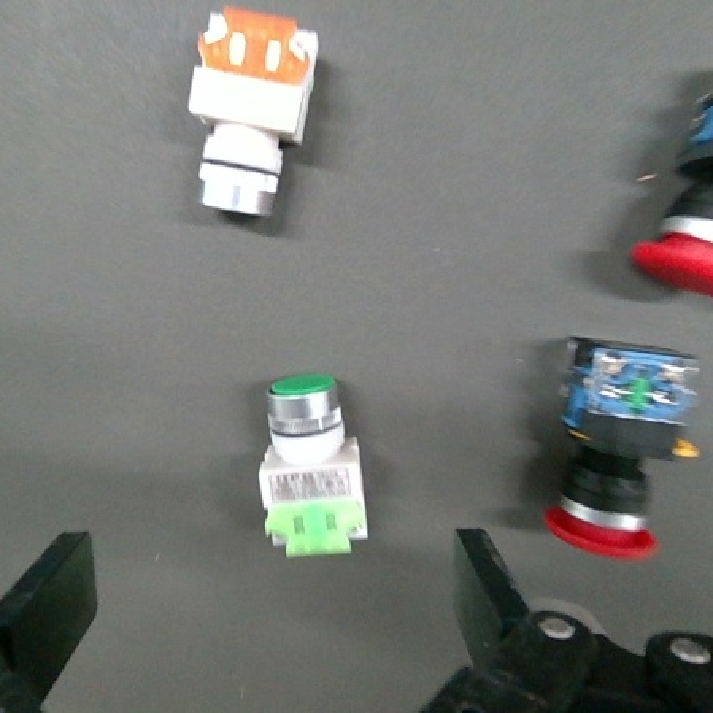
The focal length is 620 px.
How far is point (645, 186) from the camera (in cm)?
22.7
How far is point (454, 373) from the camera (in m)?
0.243
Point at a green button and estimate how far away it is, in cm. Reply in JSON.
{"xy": [304, 383], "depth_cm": 23.3}
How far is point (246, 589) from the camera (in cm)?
26.3
